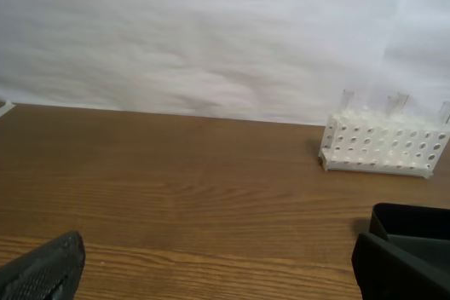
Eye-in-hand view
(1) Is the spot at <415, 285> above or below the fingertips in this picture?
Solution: Below.
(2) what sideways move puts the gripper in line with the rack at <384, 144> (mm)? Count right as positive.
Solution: 259
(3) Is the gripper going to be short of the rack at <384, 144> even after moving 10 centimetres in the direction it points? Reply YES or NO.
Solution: YES.
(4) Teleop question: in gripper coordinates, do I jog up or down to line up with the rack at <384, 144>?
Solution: down
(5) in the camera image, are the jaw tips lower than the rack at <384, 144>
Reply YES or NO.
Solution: YES.
